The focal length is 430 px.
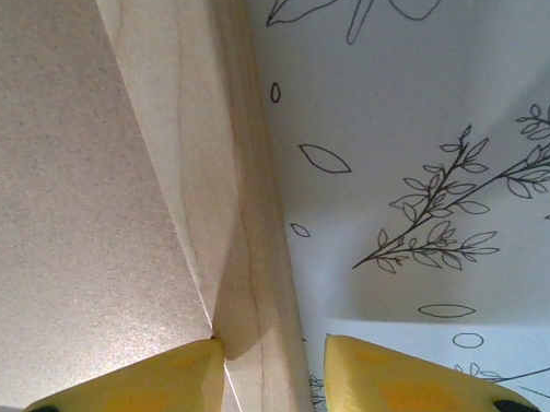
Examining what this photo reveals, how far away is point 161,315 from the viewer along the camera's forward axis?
4.34 inches

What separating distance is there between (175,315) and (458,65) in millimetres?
86

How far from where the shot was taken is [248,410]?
111 mm

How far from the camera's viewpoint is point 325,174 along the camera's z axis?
0.079 m

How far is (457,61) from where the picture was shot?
6.3 centimetres

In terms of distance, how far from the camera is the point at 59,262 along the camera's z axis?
0.350 ft

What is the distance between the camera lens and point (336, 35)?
0.209 ft

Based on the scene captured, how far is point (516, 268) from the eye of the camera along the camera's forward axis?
0.274 ft

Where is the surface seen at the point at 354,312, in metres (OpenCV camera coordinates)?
(0.018, 0.024, 0.100)

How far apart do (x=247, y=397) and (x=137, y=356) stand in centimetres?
3.7

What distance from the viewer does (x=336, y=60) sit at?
66 millimetres

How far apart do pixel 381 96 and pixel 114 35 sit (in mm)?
42

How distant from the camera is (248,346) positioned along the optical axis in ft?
0.314

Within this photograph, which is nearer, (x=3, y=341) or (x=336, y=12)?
(x=336, y=12)

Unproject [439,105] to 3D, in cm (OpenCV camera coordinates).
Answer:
(2.6, -1.6, 6.7)

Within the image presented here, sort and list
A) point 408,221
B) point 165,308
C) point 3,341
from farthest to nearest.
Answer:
point 3,341 > point 165,308 > point 408,221

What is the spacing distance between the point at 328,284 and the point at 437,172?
1.41 inches

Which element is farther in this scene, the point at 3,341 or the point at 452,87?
the point at 3,341

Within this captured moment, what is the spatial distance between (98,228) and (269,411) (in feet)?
0.204

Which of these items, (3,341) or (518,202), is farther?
(3,341)

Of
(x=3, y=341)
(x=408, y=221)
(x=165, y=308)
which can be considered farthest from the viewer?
(x=3, y=341)

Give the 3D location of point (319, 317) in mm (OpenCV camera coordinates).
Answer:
(11, 27, 103)

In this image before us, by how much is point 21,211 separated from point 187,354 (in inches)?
2.11
